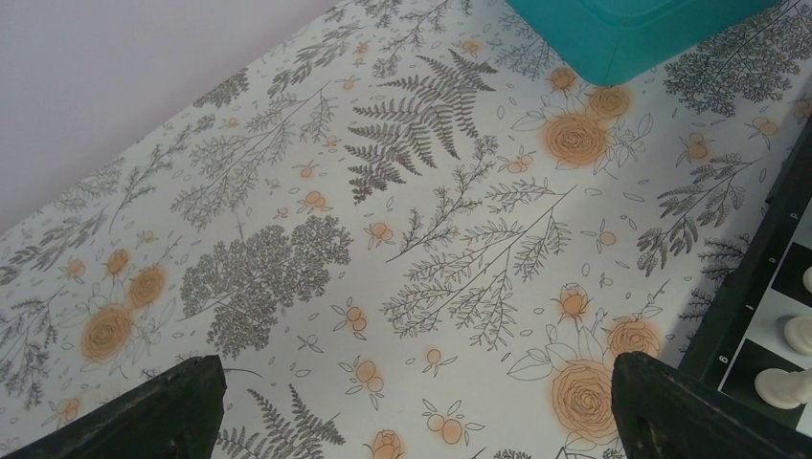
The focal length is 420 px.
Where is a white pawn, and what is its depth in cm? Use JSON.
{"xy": [782, 386], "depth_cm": 19.3}
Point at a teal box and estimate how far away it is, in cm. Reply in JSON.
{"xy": [613, 37], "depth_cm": 26.9}
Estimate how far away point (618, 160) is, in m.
0.280
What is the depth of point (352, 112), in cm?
34.0
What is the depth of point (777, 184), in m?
0.250
